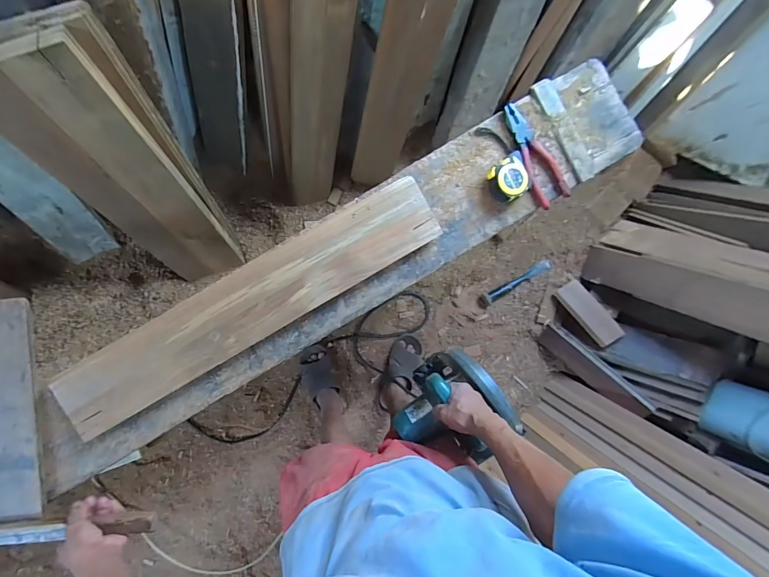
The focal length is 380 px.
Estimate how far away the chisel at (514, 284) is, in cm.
129.2
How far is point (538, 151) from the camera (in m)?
0.67
